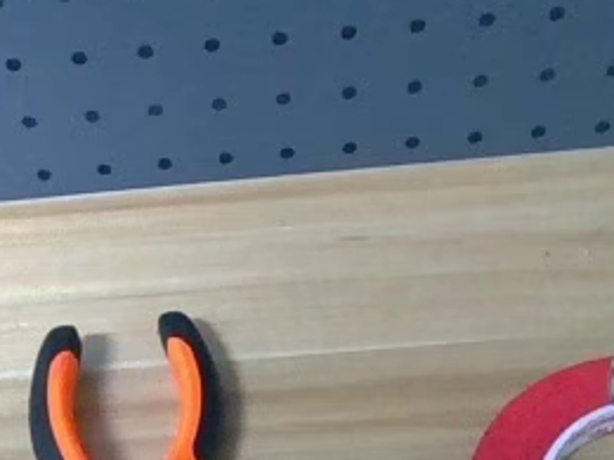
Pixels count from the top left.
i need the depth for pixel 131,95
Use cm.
37.0
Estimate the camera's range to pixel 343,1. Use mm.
356
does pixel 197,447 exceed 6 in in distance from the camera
Yes.
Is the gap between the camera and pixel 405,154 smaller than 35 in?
Yes.
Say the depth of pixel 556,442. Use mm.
259
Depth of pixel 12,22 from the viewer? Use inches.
13.7
